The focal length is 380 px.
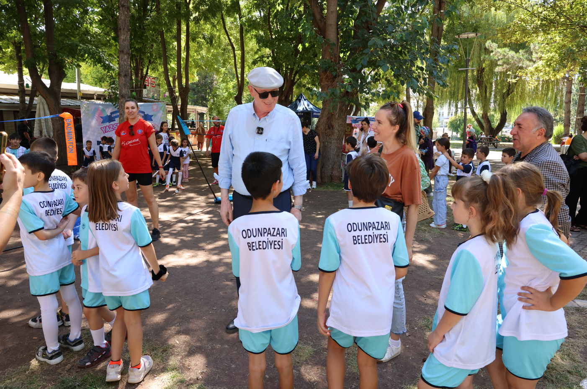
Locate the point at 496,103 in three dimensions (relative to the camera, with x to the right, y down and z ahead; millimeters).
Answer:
(14482, -6501, 27078)

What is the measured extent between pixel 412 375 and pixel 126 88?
751cm

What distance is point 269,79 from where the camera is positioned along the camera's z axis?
286 centimetres

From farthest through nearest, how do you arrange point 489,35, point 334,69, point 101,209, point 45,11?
point 489,35 → point 45,11 → point 334,69 → point 101,209

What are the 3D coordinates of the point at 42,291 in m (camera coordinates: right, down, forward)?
(-1.92, 0.74, 2.91)

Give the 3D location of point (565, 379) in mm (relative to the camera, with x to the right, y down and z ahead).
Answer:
(2027, 1375, 2822)

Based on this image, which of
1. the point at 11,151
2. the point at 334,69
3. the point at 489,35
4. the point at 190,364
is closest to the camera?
the point at 190,364

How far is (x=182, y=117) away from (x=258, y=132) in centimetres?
1716

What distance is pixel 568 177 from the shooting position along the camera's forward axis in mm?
2887

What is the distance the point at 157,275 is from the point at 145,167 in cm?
381

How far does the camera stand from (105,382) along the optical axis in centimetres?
270

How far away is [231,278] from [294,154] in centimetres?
216

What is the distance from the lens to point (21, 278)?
15.1ft

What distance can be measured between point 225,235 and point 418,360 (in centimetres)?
429

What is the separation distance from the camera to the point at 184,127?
9.65m

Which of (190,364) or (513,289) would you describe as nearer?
(513,289)

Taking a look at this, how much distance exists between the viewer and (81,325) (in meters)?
3.53

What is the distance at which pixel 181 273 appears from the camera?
4832 millimetres

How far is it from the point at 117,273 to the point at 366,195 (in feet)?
5.66

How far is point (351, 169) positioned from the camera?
222cm

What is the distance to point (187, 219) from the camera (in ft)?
25.1

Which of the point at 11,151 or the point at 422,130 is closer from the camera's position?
the point at 11,151

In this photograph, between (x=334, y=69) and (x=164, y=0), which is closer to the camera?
(x=334, y=69)
